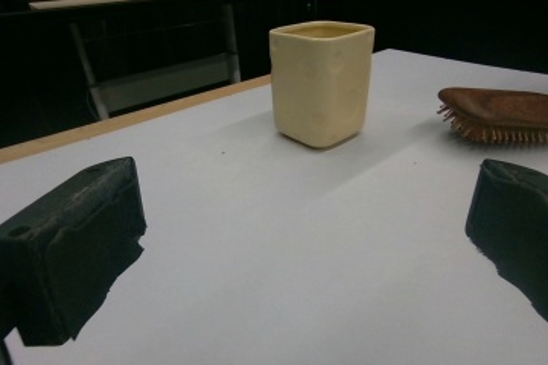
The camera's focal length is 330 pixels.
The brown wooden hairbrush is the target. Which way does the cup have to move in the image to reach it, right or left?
right
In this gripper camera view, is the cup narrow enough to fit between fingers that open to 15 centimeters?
yes
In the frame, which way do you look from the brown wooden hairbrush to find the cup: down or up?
up
